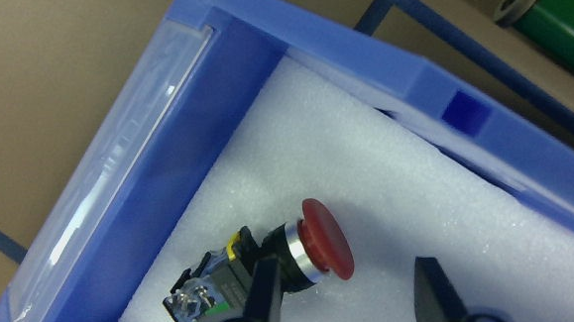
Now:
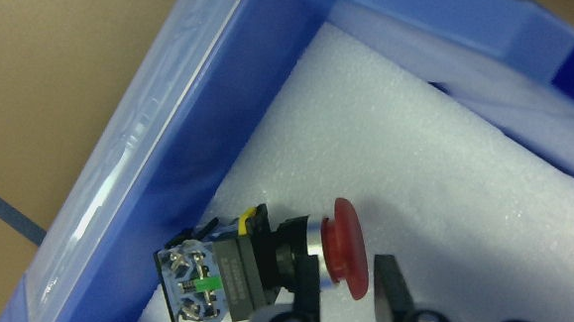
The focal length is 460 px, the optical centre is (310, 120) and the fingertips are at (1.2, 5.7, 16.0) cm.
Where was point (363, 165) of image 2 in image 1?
[319, 181]
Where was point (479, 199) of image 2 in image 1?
[420, 209]
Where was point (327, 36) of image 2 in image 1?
[287, 67]
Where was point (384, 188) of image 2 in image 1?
[338, 201]
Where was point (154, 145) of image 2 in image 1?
[131, 166]
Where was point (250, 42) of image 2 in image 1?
[218, 75]
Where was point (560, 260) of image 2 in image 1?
[492, 261]
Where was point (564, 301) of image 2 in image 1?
[497, 298]
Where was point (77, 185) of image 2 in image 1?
[57, 207]
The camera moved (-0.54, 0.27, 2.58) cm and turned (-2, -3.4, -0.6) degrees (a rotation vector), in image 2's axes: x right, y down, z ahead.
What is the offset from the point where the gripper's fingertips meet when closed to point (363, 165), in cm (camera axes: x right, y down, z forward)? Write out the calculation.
Match in image 1: (319, 181)
Lens distortion: small
Corrected for the turn = (319, 181) rotated by (2, 3.4, 0.6) degrees = (346, 165)
Shift in x = 346 - 363 = -17 px
Pixels from centre = 346 - 310 = 36 px
Depth = (focal length · move right - pixels from centre · move ahead) / shift = (460 · (-0.54) - 36 · 2.58) / (-17) = (-248.4 - 92.88) / (-17) = -341.28 / (-17) = 20.1 cm
Right of the camera = (x - centre x) · depth / focal length = (363 - 310) · 20.1 / 460 = 2.3 cm
Down from the camera = (y - centre y) · depth / focal length = (165 - 120) · 20.1 / 460 = 2.0 cm
Offset = (right, down, depth) - fingertips = (2.3, 2.0, 20.1) - (1.2, 5.7, 16.0) = (1.1, -3.7, 4.1) cm
If I closed now, would that point be between the fingertips? no
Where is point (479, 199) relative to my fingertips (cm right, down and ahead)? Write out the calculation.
Match in image 1: (420, 209)
Lens distortion: small
Corrected for the turn = (420, 209) rotated by (2, 3.4, 0.6) degrees = (448, 195)
Shift in x = 448 - 479 = -31 px
Pixels from centre = 448 - 310 = 138 px
Depth = (focal length · move right - pixels from centre · move ahead) / shift = (460 · (-0.54) - 138 · 2.58) / (-31) = (-248.4 - 356.04) / (-31) = -604.44 / (-31) = 19.5 cm
Right of the camera = (x - centre x) · depth / focal length = (479 - 310) · 19.5 / 460 = 7.2 cm
Down from the camera = (y - centre y) · depth / focal length = (199 - 120) · 19.5 / 460 = 3.3 cm
Offset = (right, down, depth) - fingertips = (7.2, 3.3, 19.5) - (1.2, 5.7, 16.0) = (6.0, -2.4, 3.5) cm
If I closed now, would that point be between the fingertips? no
